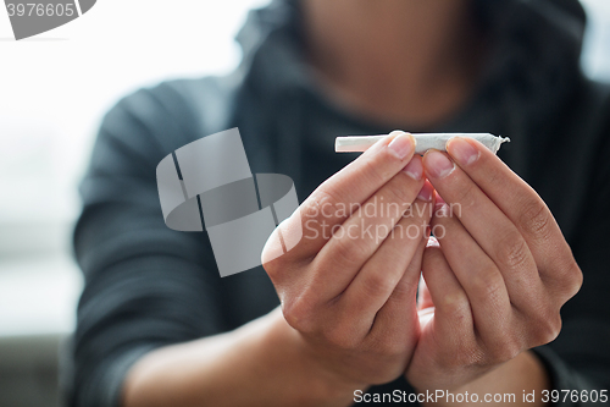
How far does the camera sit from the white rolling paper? Approximately 224 mm
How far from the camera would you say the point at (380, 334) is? Approximately 245 mm
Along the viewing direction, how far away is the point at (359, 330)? Approximately 239 mm
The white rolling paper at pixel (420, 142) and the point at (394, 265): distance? Approximately 55 mm
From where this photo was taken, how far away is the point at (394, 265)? Approximately 223 mm
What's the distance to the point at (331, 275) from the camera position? Approximately 227 mm
